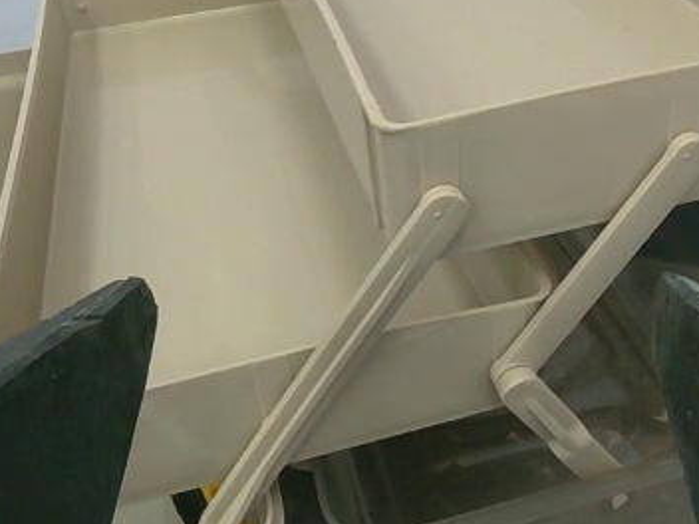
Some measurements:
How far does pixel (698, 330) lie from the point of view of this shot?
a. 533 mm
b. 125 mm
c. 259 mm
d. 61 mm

b

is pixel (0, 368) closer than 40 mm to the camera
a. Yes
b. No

b

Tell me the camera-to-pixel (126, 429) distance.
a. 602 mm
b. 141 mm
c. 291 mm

b

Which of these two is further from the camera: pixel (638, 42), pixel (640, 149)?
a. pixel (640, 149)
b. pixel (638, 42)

b

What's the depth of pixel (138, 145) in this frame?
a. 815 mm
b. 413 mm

b

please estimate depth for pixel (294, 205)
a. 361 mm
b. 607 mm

a

